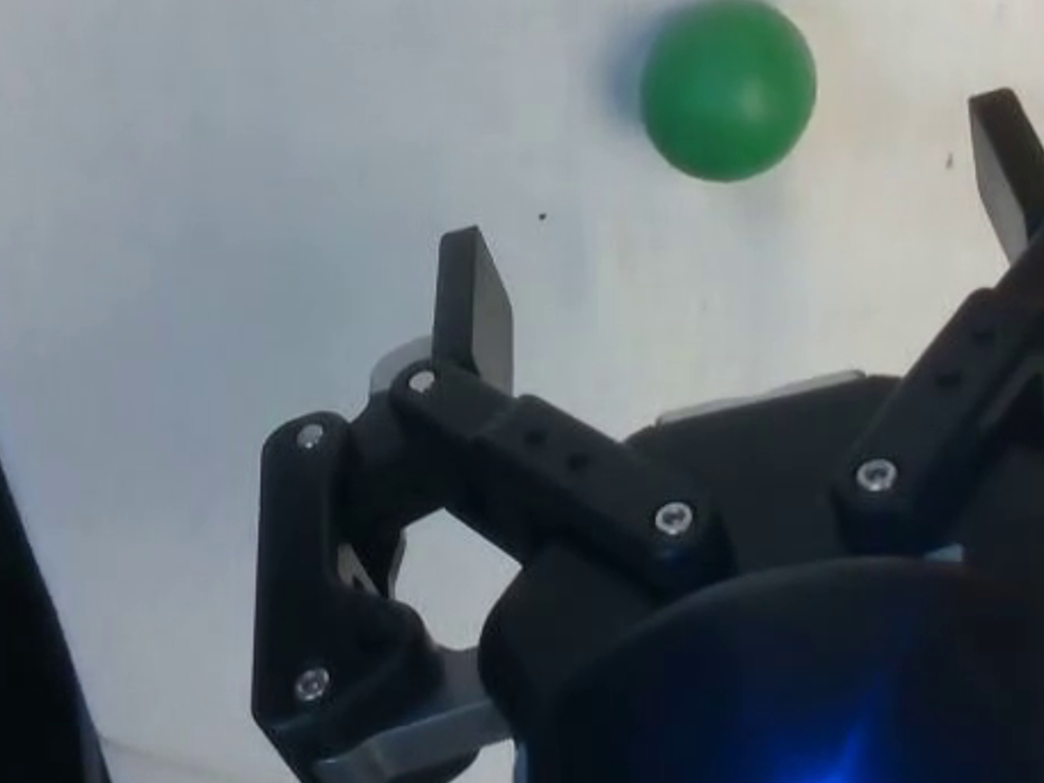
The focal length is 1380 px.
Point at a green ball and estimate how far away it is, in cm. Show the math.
Pixel: (729, 85)
Opposite edges: (640, 89), (816, 89)
Size in pixels = 816 - 640 = 176 px
Actual size: about 4.2 cm
Depth = focal length * actual size / size in pixels = 1380 * 4.2 / 176 = 32.9 cm
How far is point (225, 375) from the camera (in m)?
0.435
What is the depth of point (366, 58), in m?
0.362
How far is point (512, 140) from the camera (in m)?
0.376
